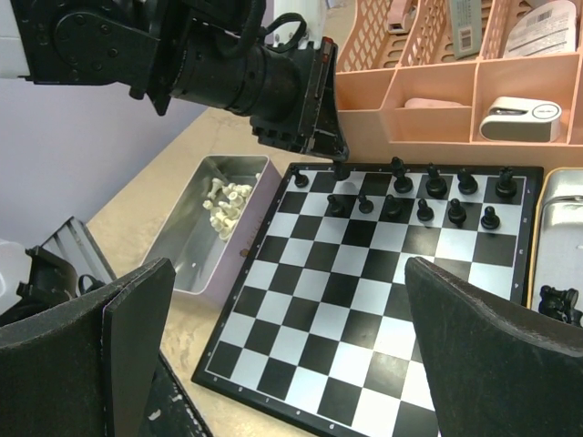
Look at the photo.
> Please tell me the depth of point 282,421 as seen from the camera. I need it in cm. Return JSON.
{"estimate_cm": 33}
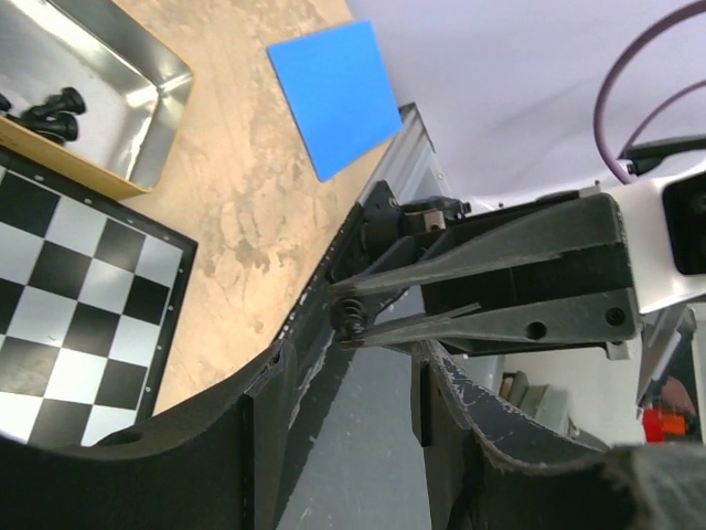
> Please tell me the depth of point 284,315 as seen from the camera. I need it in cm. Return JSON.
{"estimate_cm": 51}
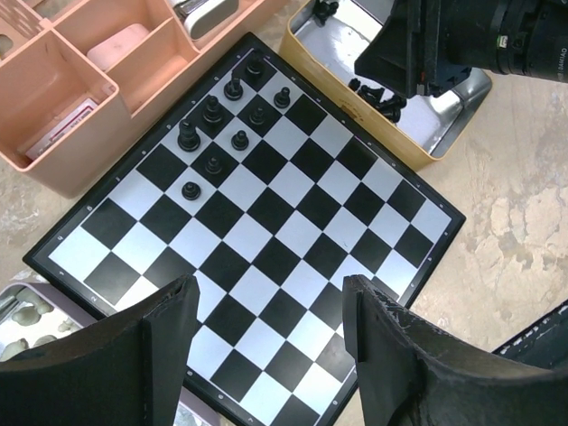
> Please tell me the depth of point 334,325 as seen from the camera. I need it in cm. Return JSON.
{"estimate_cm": 34}
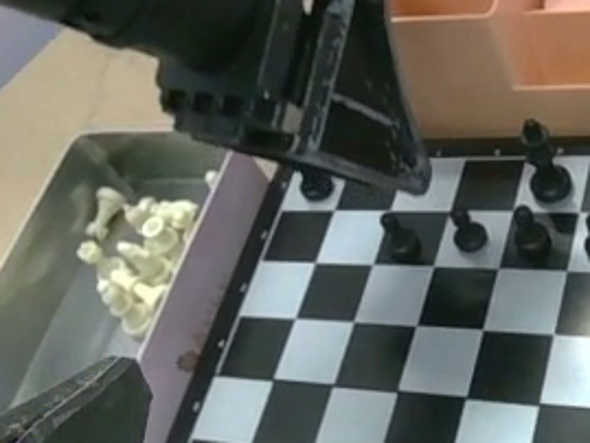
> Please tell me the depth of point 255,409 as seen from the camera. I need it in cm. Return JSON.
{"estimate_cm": 43}
